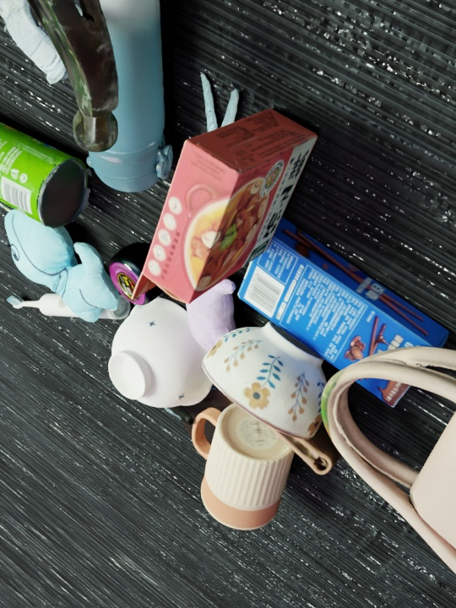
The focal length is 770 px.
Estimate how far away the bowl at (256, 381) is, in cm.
65.2
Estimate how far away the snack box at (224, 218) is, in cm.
52.8
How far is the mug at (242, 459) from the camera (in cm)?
77.4
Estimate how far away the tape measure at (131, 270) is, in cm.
73.1
